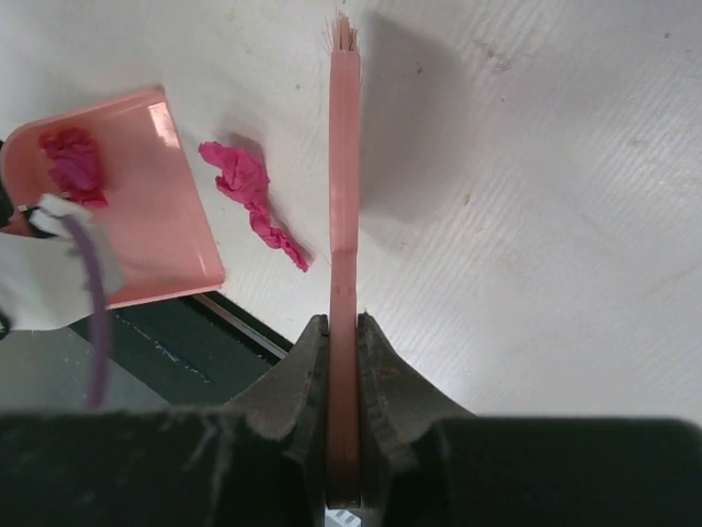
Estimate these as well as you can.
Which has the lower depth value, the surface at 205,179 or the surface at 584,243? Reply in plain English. Between the surface at 205,179 and the surface at 584,243, the one more in the foreground is the surface at 584,243.
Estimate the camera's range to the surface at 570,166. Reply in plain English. From where the picture was taken, the surface at 570,166 is about 0.233 m away.
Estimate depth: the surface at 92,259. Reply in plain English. The camera's distance to the surface at 92,259 comes out to 0.251 m.
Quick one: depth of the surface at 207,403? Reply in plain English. The distance from the camera to the surface at 207,403 is 0.436 m.
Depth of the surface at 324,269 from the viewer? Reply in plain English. The surface at 324,269 sits 0.319 m from the camera.
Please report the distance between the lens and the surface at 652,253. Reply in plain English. From the viewpoint of this photo, the surface at 652,253 is 0.235 m away.
